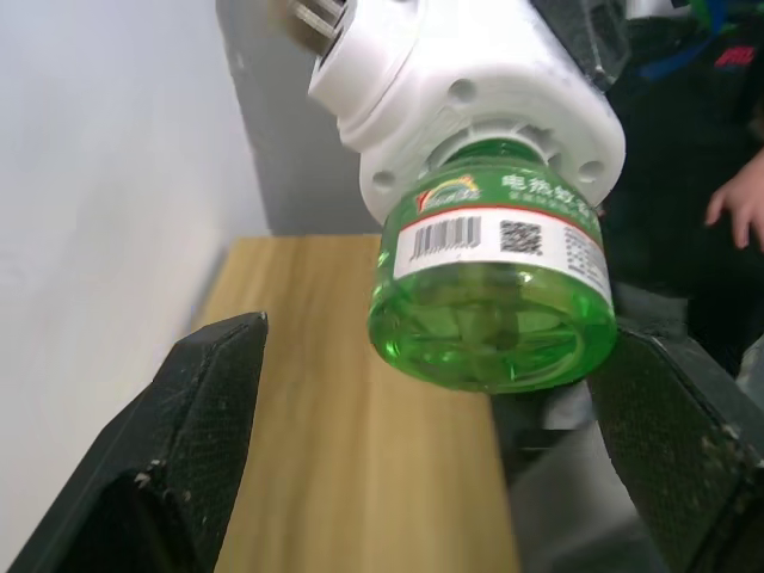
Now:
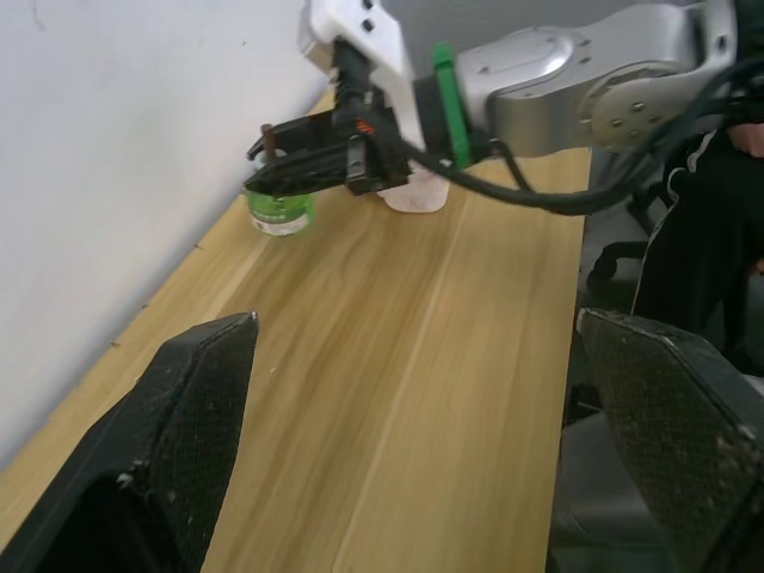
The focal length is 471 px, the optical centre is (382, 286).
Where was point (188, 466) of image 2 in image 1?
on the gripper
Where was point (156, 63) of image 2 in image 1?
[89, 295]
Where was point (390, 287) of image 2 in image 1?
[334, 422]
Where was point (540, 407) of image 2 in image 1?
[482, 490]
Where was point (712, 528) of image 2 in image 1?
on the gripper
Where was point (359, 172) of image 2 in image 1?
moved
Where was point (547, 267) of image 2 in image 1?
hidden
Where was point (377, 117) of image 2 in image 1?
moved
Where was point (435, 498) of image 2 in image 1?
out of view
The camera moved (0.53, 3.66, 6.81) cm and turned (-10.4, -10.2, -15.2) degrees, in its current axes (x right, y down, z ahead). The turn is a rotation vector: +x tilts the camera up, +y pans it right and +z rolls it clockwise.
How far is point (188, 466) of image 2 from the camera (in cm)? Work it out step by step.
In image 1: it moves with the camera, so can't triangulate
Estimated depth ≈ 6.5 cm
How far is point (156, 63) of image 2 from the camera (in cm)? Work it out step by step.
In image 1: (89, 295)
Lens distortion: small
With the camera's turn undone = (89, 295) rotated by (10.4, 10.2, 15.2) degrees = (206, 150)
Disparity in y = 150 - 63 = 87 px
Pixels from centre = 150 - 286 = -136 px
Depth = (focal length · move down - pixels from centre · move ahead) / disparity = (471 · 3.66 - (-136) · 6.81) / 87 = (1723.86 - (-926.16)) / 87 = 2650.02 / 87 = 30.5 cm
